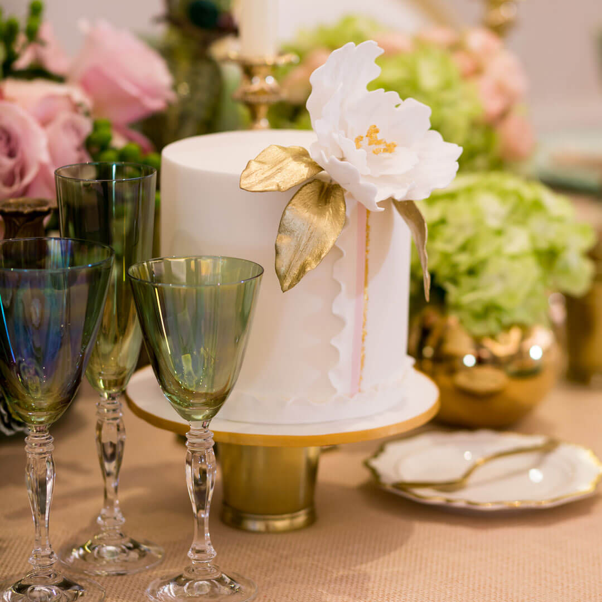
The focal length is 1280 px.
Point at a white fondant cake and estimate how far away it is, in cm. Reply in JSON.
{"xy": [312, 318], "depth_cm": 80.8}
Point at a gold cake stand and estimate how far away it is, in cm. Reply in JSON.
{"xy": [280, 450], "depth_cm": 86.1}
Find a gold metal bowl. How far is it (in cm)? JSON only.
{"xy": [484, 369], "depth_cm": 100.8}
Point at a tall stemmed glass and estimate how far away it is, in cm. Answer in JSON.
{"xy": [119, 338], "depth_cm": 80.3}
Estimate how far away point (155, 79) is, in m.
1.03
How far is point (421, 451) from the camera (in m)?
0.97
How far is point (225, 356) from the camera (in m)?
0.74
